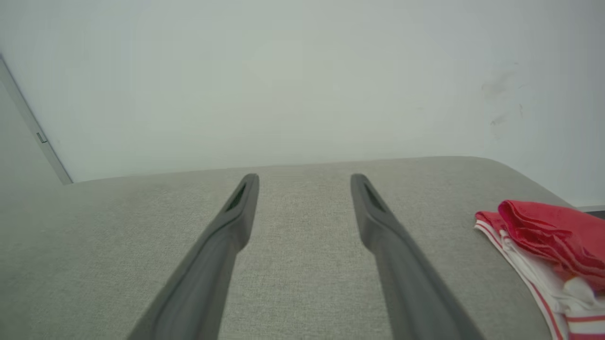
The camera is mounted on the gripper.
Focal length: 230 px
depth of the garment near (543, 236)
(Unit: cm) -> 21.6 centimetres
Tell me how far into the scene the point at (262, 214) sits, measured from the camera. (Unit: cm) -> 34.8 centimetres
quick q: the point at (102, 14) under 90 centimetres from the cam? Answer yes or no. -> Yes
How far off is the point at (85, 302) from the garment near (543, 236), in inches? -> 19.1 inches
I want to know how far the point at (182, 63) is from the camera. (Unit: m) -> 0.625 metres
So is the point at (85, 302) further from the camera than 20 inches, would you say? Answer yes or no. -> No
